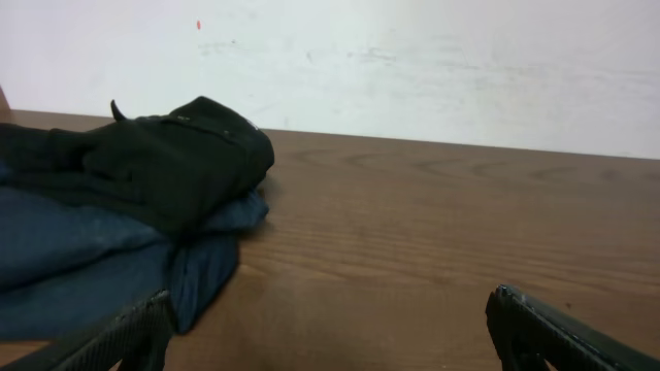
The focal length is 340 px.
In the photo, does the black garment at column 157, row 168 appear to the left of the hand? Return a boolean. true
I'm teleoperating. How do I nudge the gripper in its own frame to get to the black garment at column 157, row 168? 0.136 m left; 0.029 m down; 0.167 m forward
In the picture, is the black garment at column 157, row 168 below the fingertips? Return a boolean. false
